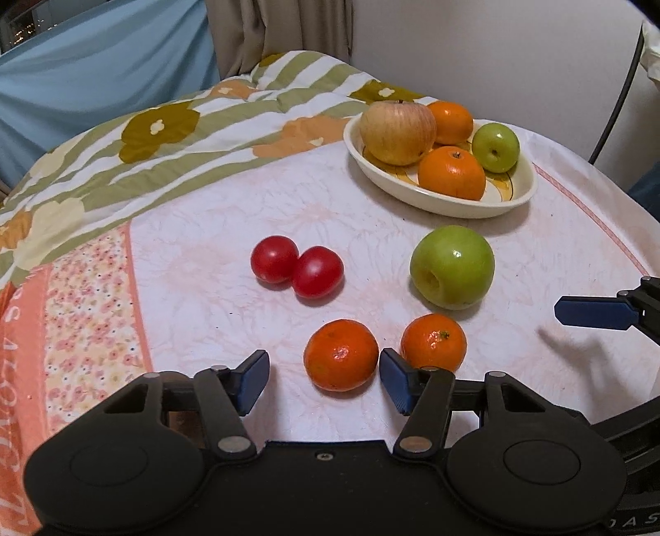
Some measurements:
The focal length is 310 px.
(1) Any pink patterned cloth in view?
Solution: yes
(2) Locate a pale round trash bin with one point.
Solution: I can't see the pale round trash bin here.
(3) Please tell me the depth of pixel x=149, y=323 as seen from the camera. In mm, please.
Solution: 188 millimeters
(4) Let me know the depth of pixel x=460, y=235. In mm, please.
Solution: 166 millimeters
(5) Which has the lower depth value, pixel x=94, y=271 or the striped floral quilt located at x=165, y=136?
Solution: pixel x=94, y=271
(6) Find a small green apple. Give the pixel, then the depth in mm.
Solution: x=496, y=147, 246 millimeters
